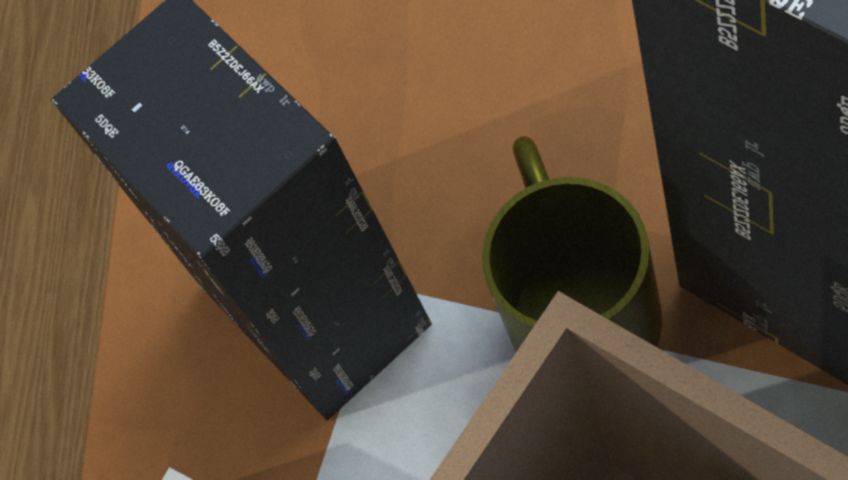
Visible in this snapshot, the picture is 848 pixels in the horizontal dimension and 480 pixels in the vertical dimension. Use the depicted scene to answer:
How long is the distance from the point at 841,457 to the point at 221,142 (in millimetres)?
240

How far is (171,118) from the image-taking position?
26.35 inches

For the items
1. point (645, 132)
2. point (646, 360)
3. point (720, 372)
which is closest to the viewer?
point (646, 360)

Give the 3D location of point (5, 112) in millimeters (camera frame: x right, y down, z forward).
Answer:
(-454, -138, 2018)

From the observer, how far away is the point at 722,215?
701 mm

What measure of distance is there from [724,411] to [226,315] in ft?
0.99

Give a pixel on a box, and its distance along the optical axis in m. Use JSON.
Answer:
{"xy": [249, 200], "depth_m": 0.650}

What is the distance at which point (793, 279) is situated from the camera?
71.1 centimetres

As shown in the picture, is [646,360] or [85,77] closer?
[646,360]

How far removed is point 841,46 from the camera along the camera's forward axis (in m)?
0.52

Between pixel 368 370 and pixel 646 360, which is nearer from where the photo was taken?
pixel 646 360

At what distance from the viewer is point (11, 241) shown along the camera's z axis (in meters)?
1.95

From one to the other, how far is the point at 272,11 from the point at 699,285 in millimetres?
258

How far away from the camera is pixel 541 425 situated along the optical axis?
26.12 inches

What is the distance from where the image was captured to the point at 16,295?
75.87 inches

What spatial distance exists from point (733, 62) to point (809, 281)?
150mm

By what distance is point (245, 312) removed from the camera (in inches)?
27.37

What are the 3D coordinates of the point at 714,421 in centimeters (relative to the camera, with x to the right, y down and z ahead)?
(9.7, 6.0, 61.9)
